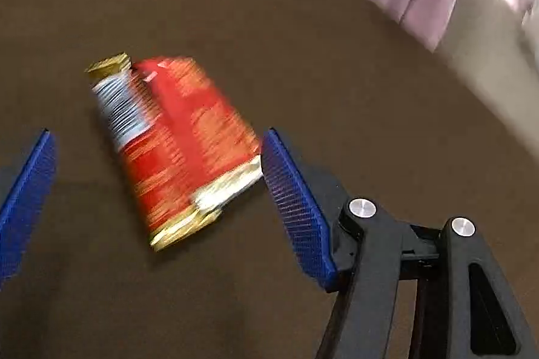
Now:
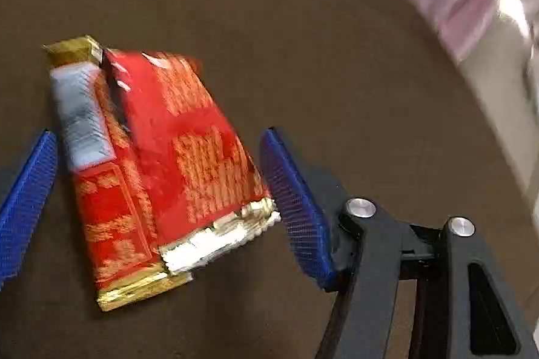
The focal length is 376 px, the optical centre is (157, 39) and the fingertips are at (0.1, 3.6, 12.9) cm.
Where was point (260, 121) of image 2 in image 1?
[261, 123]
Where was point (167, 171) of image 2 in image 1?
[188, 135]
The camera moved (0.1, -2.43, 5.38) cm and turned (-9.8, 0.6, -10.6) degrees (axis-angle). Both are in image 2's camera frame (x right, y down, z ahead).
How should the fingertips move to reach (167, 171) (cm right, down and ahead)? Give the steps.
Same point in image 1: (188, 135)
Lens distortion: small
With the camera's turn undone = (188, 135) rotated by (9.8, -0.6, 10.6) degrees = (171, 73)
Shift in y = 73 - 171 = -98 px
Pixels from centre = 73 - 39 = 34 px
Depth = (focal length × move down - pixels from centre × move ahead) / shift = (376 × (-2.43) - 34 × 5.38) / (-98) = (-913.68 - 182.92) / (-98) = -1096.6 / (-98) = 11.2 cm
Right of the camera ≈ 0.3 cm
Down from the camera ≈ 4.1 cm
From the fingertips = (right, down, depth) - fingertips = (0.3, 4.1, 11.2) - (0.1, 3.6, 12.9) = (0.2, 0.5, -1.7) cm
Would closing now pinch that exact spot? yes
